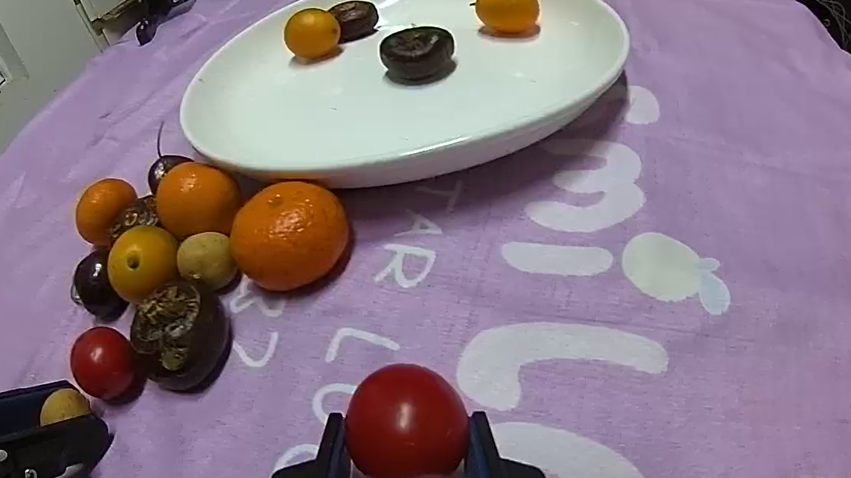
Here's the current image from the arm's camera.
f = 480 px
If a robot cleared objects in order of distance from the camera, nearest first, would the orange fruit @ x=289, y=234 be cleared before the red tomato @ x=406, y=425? No
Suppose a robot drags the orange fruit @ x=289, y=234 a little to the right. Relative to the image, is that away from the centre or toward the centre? Toward the centre
